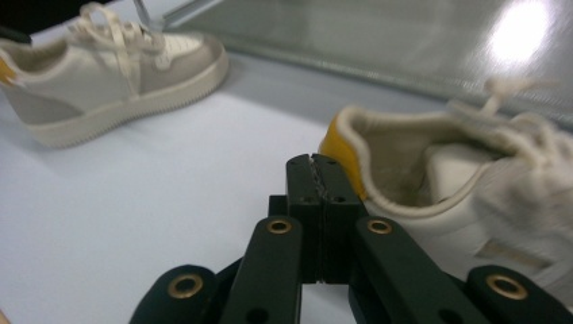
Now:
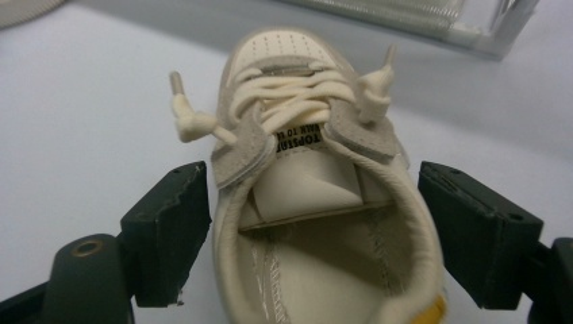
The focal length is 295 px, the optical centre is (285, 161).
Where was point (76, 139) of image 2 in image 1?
hidden
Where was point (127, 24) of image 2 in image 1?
[282, 114]
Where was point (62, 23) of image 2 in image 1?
[214, 110]
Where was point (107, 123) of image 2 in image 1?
hidden
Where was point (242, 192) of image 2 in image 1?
moved
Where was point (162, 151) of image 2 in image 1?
hidden
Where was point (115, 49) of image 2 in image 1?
[276, 138]
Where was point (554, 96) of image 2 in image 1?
out of view
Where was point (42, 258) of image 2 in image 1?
out of view
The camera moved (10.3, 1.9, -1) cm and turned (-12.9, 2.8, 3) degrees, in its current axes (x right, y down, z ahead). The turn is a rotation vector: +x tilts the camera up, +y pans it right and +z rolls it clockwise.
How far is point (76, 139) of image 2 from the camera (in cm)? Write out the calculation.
Same point in image 1: hidden, so can't triangulate
Depth ≈ 17.2 cm
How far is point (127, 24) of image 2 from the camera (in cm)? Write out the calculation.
Same point in image 1: (282, 114)
Lens distortion: small
With the camera's turn undone = (282, 114) rotated by (12.9, -2.8, -3) degrees = (262, 43)
Shift in x = 262 - 127 = 135 px
Pixels from centre = 262 - 285 = -23 px
Depth = (focal length * move right - pixels from centre * move ahead) / shift = (295 * 10.3 - (-23) * (-1)) / 135 = (3038.5 - 23) / 135 = 3015.5 / 135 = 22.3 cm
